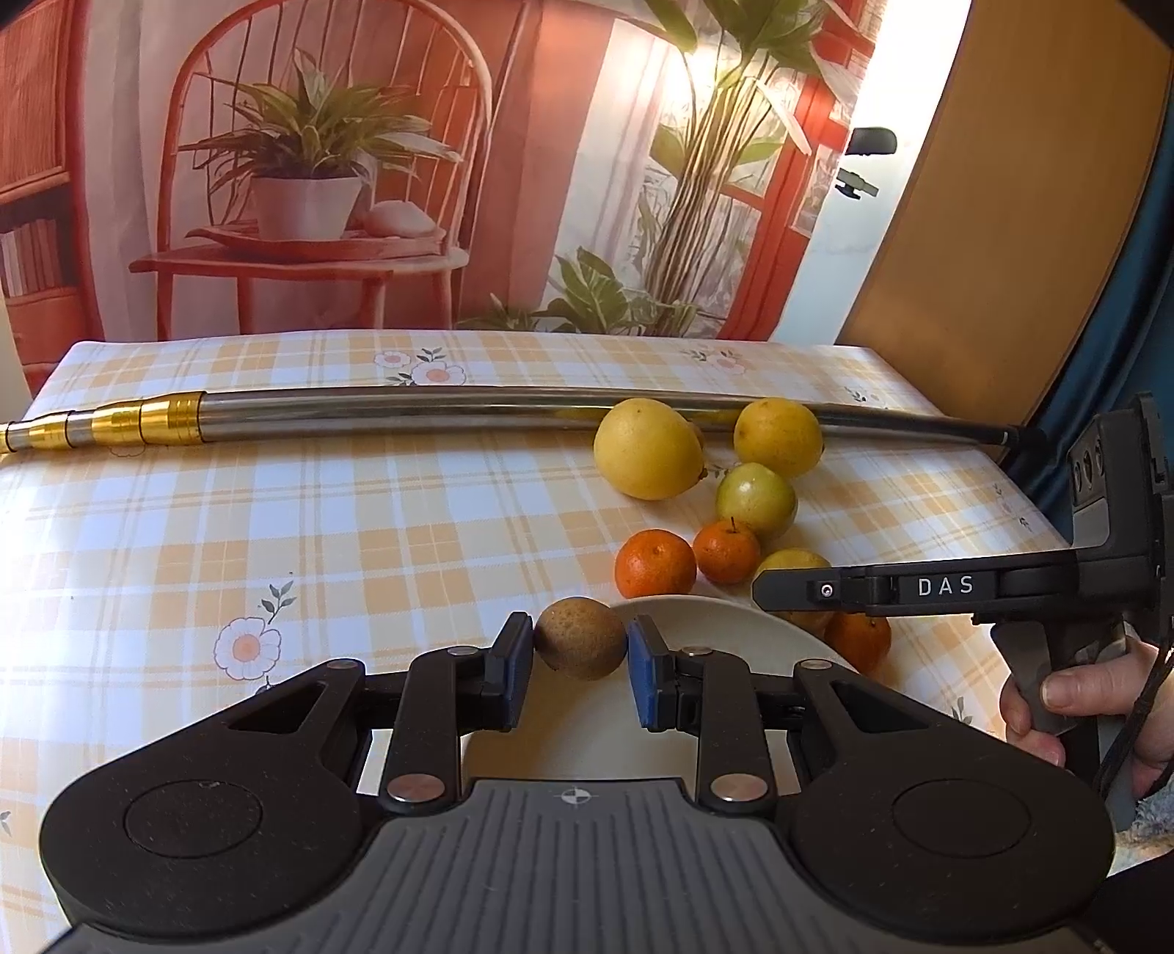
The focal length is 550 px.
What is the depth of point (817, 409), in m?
0.41
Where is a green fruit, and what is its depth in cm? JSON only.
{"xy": [756, 498], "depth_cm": 29.1}
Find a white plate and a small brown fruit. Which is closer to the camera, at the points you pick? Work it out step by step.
White plate: at (580, 730), depth ≈ 20.2 cm
Small brown fruit: at (580, 637), depth ≈ 13.8 cm
Depths: 13.8 < 20.2
Closer: small brown fruit
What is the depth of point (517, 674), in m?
0.11
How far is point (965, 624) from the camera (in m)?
0.30
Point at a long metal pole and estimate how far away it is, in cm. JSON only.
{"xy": [303, 412], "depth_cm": 28.1}
